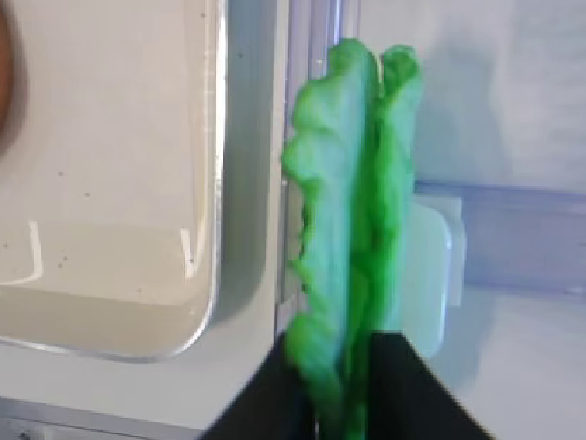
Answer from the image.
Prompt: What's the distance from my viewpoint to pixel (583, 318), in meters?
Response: 0.214 m, roughly.

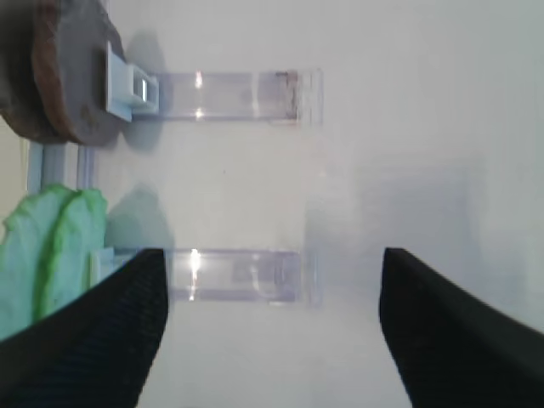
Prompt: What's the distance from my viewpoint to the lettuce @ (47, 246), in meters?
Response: 0.210 m, roughly.

